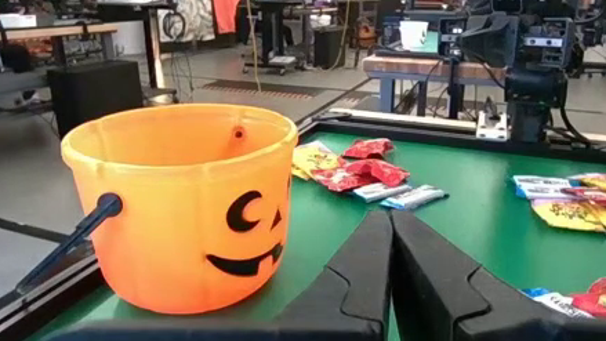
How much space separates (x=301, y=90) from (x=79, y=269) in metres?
4.60

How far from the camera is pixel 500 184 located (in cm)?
57.9

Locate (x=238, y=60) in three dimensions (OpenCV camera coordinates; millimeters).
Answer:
(-828, -1444, 5907)

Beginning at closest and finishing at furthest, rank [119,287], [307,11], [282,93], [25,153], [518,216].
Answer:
[119,287]
[518,216]
[25,153]
[282,93]
[307,11]

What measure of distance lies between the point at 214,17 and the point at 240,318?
5.18 meters

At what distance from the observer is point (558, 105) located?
0.65 metres

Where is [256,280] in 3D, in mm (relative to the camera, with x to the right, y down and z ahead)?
(-36, 86, 361)

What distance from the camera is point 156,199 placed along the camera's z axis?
0.970ft

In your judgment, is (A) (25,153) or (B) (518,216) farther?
(A) (25,153)

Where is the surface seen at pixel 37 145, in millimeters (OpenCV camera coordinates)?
(-1967, -191, 3556)

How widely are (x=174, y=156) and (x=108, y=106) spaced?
3348 mm

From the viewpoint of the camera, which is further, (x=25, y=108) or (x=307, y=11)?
(x=307, y=11)

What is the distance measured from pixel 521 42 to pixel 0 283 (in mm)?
2118

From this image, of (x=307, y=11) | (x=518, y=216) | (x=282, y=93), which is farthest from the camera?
(x=307, y=11)

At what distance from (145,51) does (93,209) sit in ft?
15.39

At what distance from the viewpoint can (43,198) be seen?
2695 millimetres

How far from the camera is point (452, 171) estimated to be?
62.6cm

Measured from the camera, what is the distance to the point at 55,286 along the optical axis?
38.4cm

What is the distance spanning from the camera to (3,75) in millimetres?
3273

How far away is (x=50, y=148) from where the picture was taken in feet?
11.44

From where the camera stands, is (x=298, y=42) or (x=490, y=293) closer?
(x=490, y=293)

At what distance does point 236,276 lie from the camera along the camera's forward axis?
345 millimetres

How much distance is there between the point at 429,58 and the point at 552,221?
149.3cm
